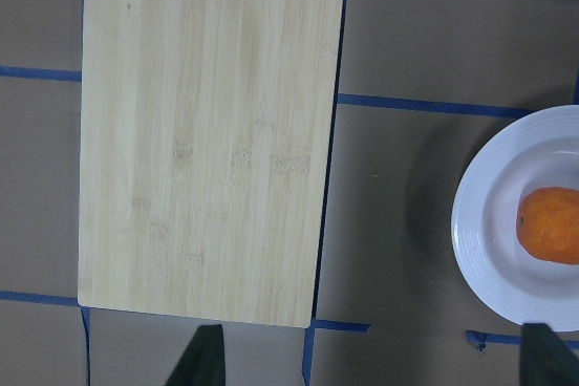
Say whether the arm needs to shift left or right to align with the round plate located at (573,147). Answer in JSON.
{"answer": "right"}
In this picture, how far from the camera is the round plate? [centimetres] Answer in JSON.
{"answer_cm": 46.9}
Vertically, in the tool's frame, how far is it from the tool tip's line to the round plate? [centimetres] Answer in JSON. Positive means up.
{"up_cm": 3.9}
